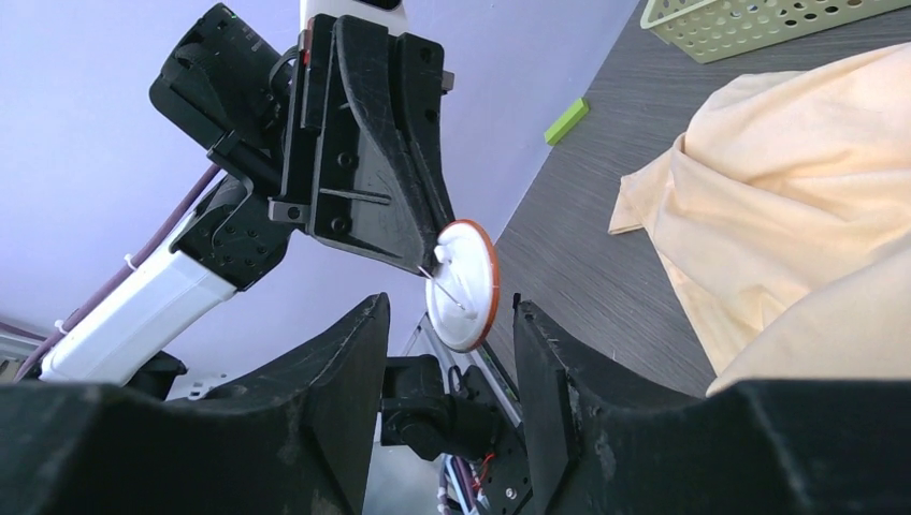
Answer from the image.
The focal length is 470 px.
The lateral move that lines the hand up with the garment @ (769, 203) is 212 mm to the right.
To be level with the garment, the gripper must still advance 145 mm.
